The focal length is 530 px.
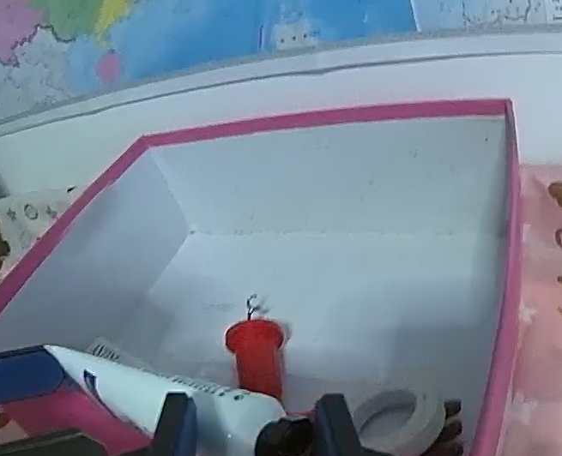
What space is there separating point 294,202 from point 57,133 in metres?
0.29

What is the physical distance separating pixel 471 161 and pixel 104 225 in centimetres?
27.0

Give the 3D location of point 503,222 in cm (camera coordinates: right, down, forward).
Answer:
(15.6, -0.6, 34.8)

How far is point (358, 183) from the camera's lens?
0.38 m

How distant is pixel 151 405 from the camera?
0.13 m

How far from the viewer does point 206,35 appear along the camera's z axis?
0.39 meters

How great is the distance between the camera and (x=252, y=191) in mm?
422

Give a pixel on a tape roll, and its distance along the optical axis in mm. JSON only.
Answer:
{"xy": [395, 417], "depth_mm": 261}

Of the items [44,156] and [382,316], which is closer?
[382,316]

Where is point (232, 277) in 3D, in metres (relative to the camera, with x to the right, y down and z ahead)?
(-0.038, 0.038, 0.412)

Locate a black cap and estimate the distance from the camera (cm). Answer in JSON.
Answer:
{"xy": [284, 452], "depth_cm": 11.4}

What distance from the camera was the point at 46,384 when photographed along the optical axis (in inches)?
6.67

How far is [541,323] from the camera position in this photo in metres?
0.29

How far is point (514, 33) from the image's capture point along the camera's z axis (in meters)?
0.30

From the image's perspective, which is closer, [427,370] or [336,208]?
[427,370]

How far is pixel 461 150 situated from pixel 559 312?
0.398 ft

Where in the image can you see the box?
(498, 390)

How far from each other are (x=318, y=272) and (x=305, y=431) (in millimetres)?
268

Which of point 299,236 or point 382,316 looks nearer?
point 382,316

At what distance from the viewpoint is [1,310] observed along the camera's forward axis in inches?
11.88
